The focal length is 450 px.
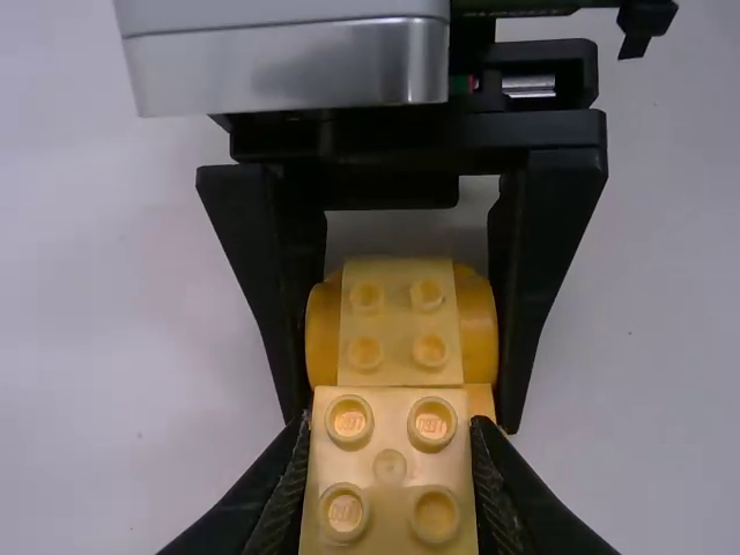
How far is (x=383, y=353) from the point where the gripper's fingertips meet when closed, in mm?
25

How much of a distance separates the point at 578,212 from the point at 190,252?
5.97 inches

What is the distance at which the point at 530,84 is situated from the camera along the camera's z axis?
0.376 feet

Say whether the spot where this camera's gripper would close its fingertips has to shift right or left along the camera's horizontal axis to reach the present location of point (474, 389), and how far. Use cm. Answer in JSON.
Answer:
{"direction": "right", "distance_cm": 2.5}

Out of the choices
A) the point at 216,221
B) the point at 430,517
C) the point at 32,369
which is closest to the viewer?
the point at 430,517

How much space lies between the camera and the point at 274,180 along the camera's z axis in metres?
0.115

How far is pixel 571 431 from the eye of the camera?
0.140 m

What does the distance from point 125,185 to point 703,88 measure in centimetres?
28.5

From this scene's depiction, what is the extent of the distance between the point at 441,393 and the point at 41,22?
376mm

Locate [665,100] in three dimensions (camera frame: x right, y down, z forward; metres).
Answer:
(0.139, -0.089, 0.218)

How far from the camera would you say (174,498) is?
0.139 m

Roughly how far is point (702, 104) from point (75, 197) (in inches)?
11.87

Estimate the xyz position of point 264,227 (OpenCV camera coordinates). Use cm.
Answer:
(-3.0, -1.4, 11.6)

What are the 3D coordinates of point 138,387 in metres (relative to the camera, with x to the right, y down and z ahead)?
(-0.086, 0.038, 0.159)

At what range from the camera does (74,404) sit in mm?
157

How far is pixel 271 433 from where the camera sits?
0.147m

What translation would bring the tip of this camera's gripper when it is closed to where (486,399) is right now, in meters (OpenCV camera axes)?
(0.028, -0.002, 0.028)

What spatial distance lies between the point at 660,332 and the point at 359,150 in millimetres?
122

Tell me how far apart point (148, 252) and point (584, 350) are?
0.176m

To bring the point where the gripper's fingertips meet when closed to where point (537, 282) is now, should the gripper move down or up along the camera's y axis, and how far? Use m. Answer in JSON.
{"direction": "up", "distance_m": 0.034}

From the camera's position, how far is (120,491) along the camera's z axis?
0.141 metres

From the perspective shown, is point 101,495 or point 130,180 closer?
point 101,495

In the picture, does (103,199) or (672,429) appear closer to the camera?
(672,429)

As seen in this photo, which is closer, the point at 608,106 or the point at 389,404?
the point at 389,404

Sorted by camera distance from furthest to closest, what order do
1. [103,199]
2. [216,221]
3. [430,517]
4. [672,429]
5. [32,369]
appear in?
1. [103,199]
2. [32,369]
3. [672,429]
4. [216,221]
5. [430,517]

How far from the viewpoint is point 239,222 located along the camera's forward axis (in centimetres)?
11.6

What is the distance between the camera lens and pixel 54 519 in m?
0.138
